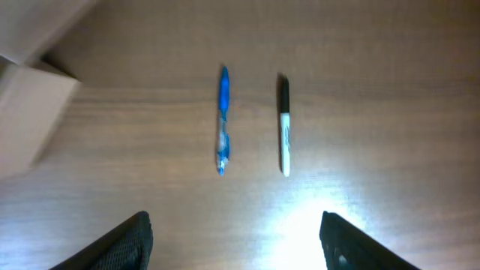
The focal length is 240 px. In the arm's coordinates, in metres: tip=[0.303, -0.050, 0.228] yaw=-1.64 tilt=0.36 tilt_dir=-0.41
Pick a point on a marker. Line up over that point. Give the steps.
Marker: pixel (285, 128)
Where the gripper would land: (217, 143)
Error right in the picture ≈ 0.093 m
Error up in the picture ≈ 0.020 m
Picture right, in the arm's axes = (cos(yaw), sin(yaw)) = (cos(-1.64), sin(-1.64)) = (-0.069, -0.998)
Picture up, in the arm's axes = (-sin(yaw), cos(yaw)) = (0.998, -0.069)
Move = error right * picture right + error up * picture up = 0.093 * (-0.069, -0.998) + 0.020 * (0.998, -0.069) = (0.014, -0.094) m
New position = tip + move = (0.303, -0.050) + (0.014, -0.094) = (0.317, -0.144) m
Length of the move = sqrt(0.014^2 + (-0.094)^2) = 0.095 m
Already lined up (within 0.02 m)? 0.095 >= 0.02, so no
